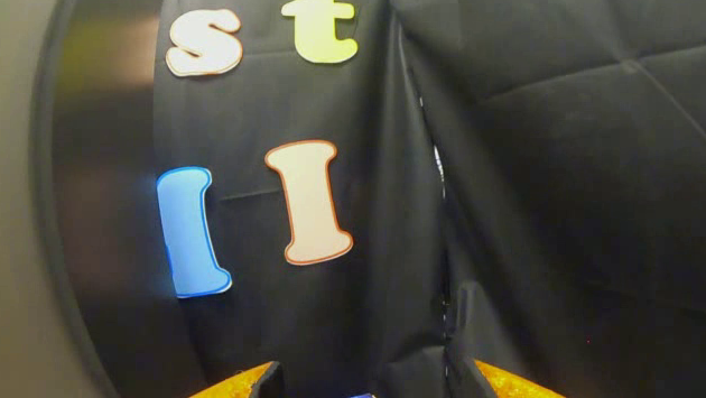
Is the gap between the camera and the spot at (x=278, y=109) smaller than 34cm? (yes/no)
no
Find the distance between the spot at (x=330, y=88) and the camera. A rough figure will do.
roughly 87cm
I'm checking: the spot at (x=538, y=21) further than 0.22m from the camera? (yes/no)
yes
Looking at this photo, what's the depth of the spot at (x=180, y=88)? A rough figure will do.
roughly 75cm
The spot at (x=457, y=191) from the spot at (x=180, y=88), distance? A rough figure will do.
roughly 70cm
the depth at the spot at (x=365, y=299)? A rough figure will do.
roughly 87cm
